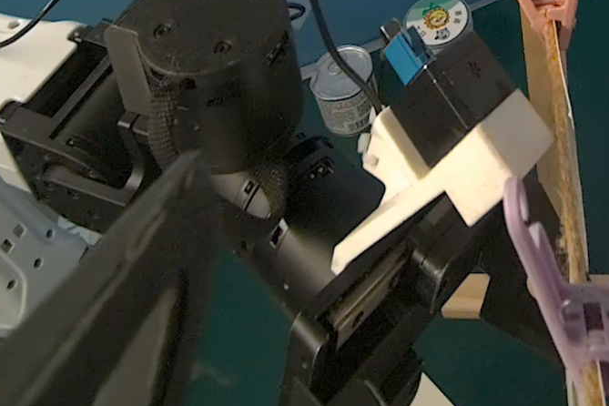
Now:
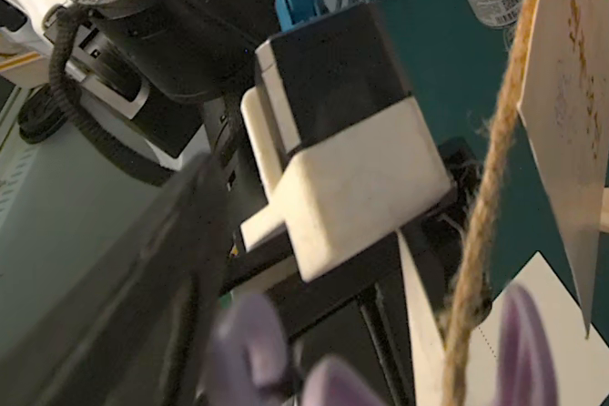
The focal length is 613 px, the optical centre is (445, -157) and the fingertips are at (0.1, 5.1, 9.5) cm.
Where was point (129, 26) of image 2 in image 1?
[212, 96]
